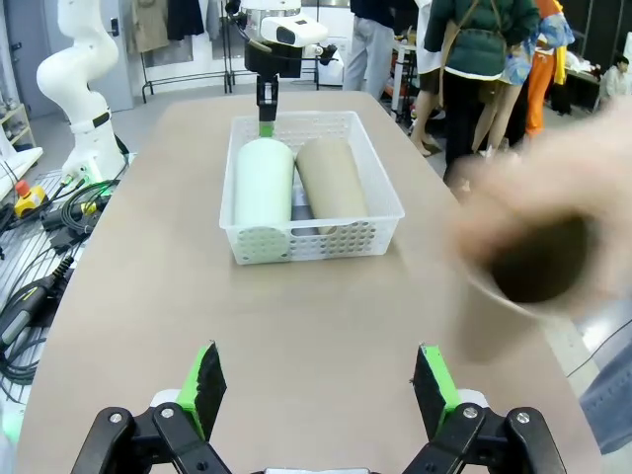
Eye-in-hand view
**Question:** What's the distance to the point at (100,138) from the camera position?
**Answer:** 30.3 in

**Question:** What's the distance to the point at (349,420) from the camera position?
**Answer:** 11.8 in

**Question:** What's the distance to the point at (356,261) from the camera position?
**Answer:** 17.9 in

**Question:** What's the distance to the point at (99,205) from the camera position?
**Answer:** 29.8 in

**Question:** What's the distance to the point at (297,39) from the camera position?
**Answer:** 16.1 in

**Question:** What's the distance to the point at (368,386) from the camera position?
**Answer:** 12.8 in

